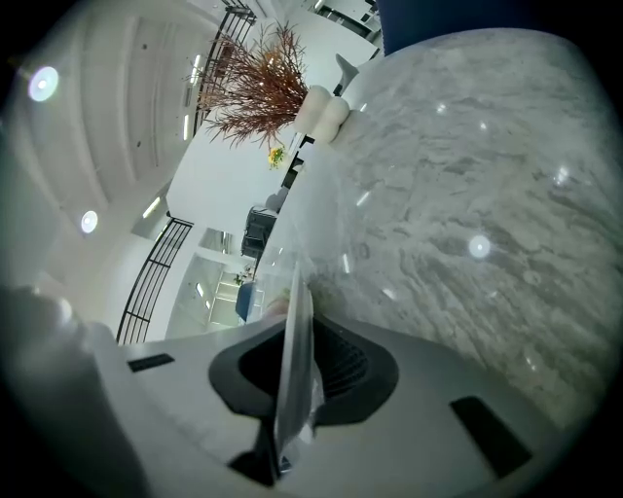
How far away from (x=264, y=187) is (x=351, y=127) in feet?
11.308

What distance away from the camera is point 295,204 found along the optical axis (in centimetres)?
39.4

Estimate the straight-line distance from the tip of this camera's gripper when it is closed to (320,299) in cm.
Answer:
2.5

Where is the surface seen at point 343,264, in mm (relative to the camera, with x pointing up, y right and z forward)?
(-17, 30, 133)

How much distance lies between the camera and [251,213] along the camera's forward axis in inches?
129.31

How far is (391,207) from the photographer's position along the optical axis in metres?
0.096

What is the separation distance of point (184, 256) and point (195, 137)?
3068 mm

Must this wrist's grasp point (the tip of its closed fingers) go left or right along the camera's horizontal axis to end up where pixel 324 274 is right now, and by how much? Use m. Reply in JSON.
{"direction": "right", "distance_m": 0.023}

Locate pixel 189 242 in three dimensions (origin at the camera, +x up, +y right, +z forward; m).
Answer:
(0.097, -3.601, 3.661)

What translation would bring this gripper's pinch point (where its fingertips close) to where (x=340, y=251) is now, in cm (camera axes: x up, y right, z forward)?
(4.8, 3.6, 3.6)

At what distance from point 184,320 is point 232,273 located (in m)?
4.750

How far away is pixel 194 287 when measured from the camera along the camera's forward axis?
406.7 cm

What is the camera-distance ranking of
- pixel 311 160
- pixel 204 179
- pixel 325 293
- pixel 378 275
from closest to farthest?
pixel 378 275, pixel 325 293, pixel 311 160, pixel 204 179

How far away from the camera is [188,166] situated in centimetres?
259.0

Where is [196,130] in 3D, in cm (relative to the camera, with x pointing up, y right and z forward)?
(359.8, -355.9, 317.2)

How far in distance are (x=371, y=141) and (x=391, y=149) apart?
0.144 ft

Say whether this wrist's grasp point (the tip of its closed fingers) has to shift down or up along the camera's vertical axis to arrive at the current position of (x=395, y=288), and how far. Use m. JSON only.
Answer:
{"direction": "up", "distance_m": 0.026}

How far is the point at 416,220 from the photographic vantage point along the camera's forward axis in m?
0.079

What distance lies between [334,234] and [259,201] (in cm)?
378.6

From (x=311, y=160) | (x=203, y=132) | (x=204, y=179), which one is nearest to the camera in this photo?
(x=311, y=160)

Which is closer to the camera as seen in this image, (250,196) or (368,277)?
(368,277)

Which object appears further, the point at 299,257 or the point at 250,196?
the point at 250,196

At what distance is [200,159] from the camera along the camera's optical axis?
8.227 ft

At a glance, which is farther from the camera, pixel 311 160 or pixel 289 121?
pixel 311 160

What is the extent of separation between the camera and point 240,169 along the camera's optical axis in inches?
111.61

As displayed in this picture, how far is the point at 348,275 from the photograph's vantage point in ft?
0.398

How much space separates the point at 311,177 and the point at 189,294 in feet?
17.551
